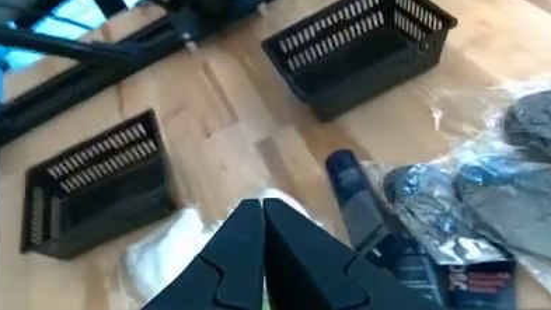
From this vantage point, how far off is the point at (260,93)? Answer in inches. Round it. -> about 20 in
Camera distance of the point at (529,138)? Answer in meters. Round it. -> about 0.37 m
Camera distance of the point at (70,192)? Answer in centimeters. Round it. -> about 49 cm
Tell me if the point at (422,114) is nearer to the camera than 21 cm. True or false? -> false
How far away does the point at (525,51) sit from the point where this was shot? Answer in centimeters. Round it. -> about 45 cm
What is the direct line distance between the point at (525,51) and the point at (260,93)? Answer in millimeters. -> about 261 mm
